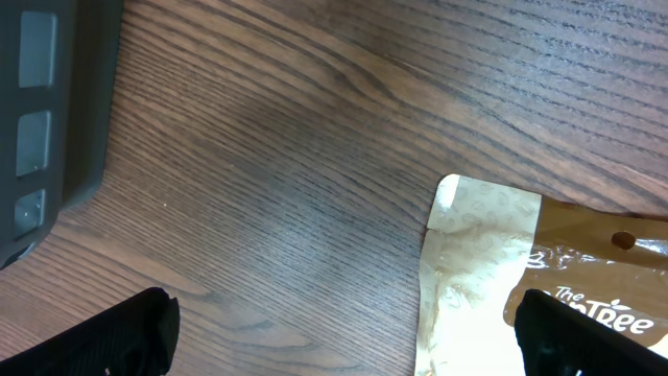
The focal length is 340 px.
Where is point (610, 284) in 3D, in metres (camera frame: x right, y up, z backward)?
(0.116, -0.040, -0.142)

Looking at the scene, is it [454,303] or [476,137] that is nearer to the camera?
[476,137]

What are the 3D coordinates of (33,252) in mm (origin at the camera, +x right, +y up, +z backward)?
(-210, -44, -233)

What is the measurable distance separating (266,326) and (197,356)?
65mm

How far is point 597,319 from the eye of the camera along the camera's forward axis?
0.497 feet

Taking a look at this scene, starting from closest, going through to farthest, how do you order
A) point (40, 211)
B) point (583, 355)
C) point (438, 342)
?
point (583, 355) → point (40, 211) → point (438, 342)

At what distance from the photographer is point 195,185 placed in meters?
0.19

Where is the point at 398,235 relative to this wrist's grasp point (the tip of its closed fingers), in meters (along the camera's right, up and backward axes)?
(0.033, 0.010, -0.079)

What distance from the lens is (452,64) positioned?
0.467 ft

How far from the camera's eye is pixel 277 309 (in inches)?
8.12

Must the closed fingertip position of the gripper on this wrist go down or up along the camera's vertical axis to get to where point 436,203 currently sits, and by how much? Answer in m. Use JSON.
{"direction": "up", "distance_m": 0.027}

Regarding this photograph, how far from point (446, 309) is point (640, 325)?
83 mm

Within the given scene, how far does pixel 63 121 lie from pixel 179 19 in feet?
0.23

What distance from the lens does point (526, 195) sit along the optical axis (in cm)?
15.4

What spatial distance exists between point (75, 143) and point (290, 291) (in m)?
0.14

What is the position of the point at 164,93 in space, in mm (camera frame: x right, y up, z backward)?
(-88, 49, -173)

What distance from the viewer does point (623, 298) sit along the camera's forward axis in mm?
145

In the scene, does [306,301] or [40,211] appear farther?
[306,301]

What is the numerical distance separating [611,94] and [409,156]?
0.08 meters

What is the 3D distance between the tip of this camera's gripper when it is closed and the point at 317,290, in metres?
0.10

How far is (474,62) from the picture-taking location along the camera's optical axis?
0.14m

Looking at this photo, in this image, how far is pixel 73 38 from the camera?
13.7 centimetres

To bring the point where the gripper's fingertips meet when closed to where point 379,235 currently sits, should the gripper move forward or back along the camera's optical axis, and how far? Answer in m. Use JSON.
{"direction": "forward", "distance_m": 0.081}

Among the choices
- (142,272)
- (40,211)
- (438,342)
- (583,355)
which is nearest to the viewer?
(583,355)

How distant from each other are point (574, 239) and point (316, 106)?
0.426 feet

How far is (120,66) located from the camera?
17.2 cm

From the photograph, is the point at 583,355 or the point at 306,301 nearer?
the point at 583,355
